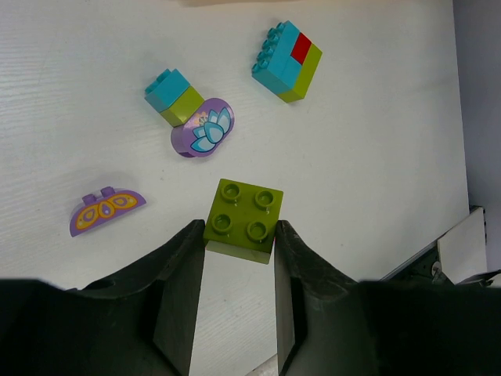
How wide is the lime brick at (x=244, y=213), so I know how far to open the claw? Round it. 0.03 meters
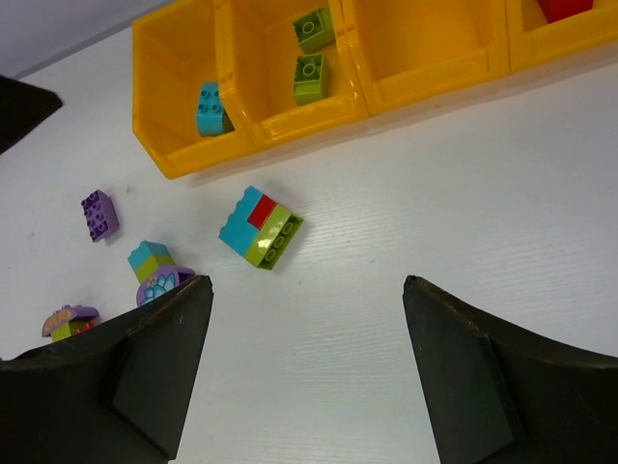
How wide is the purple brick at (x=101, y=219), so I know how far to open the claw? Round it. 0.04 meters
